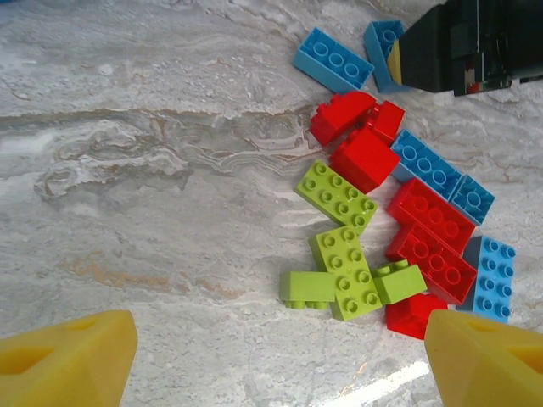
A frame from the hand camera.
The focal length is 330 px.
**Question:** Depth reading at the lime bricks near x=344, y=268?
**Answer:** 0.241m

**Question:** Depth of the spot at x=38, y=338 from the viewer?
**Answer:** 0.072m

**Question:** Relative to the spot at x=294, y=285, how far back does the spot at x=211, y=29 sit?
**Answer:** 0.074m

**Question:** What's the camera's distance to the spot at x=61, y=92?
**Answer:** 0.251m

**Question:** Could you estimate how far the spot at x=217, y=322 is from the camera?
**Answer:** 0.232m

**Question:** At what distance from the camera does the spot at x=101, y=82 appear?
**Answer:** 0.259m

